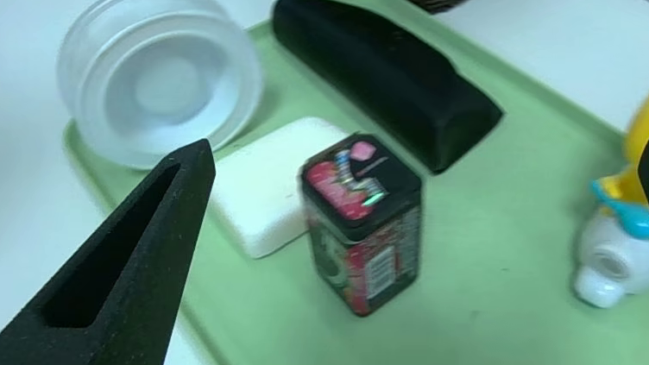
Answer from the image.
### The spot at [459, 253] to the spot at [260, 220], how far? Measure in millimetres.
108 mm.

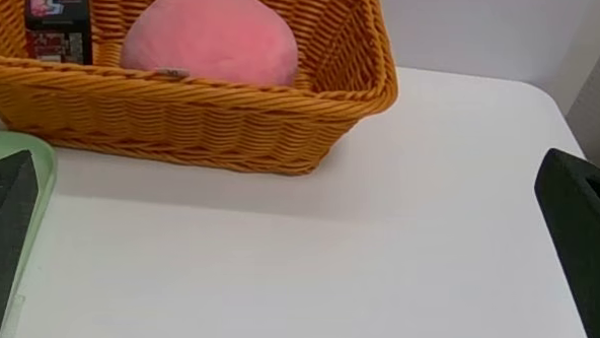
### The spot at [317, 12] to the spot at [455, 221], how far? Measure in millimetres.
202 mm.

